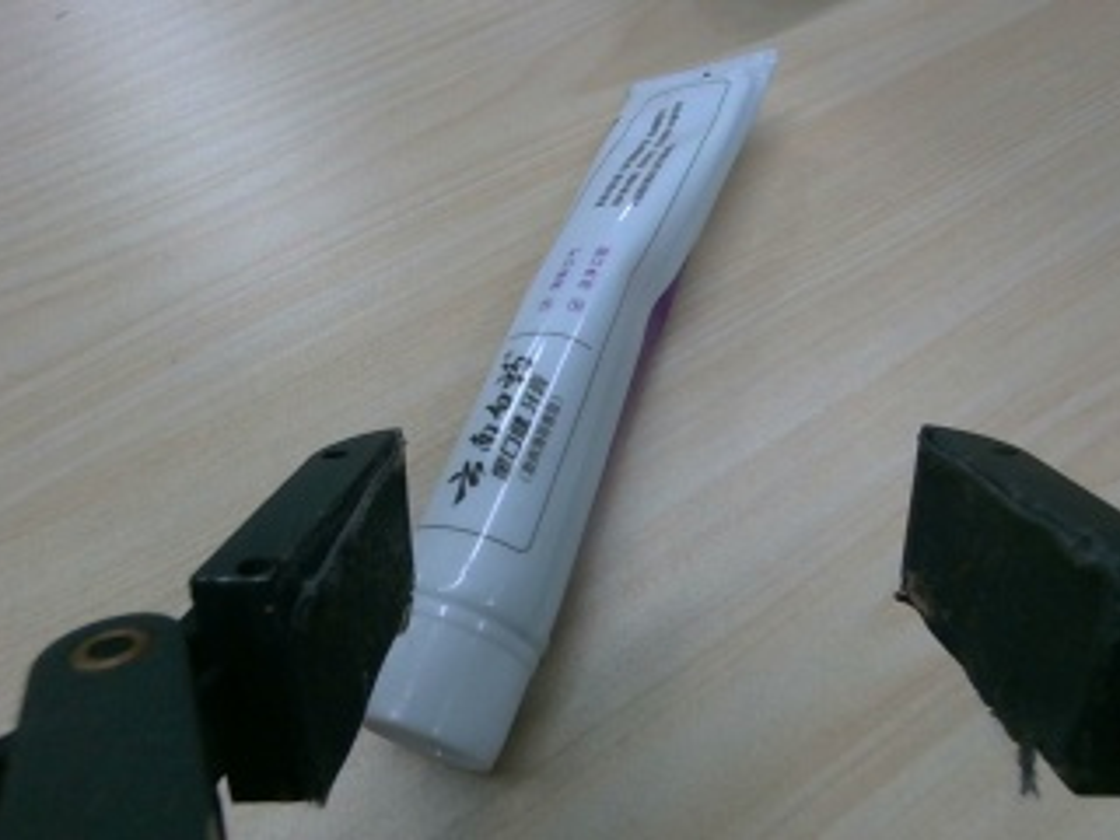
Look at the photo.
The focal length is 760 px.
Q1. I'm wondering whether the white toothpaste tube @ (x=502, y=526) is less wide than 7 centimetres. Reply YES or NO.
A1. YES.

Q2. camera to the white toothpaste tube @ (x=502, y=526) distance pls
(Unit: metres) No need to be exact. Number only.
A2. 0.13

